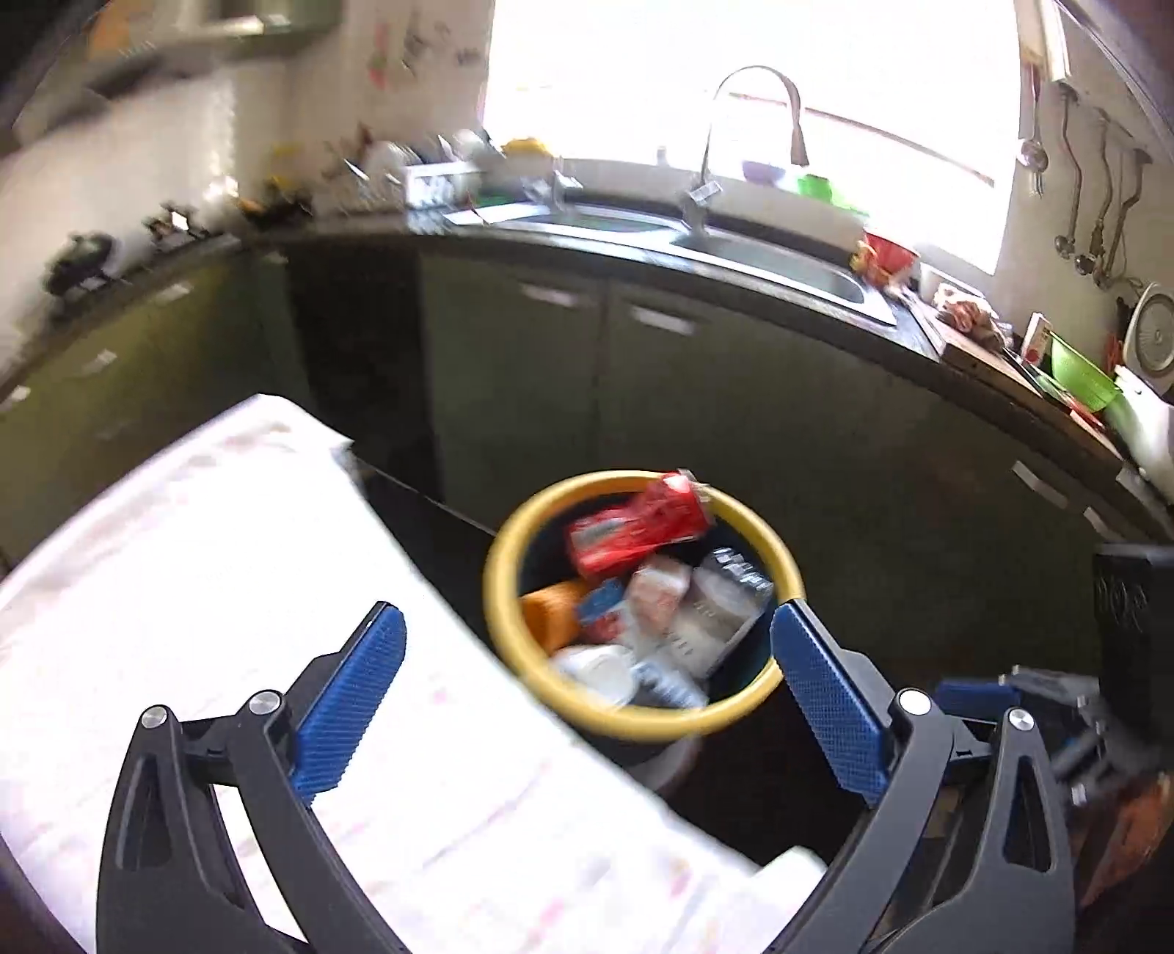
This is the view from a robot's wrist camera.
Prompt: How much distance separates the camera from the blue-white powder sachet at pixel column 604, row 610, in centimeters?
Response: 32.5 centimeters

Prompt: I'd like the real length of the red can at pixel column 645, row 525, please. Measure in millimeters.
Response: 111 millimeters

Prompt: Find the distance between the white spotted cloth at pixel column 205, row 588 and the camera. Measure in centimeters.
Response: 21.0 centimeters

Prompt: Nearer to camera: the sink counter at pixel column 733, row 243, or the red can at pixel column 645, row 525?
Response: the red can

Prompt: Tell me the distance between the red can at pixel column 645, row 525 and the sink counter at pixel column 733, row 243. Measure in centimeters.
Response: 75.1 centimeters

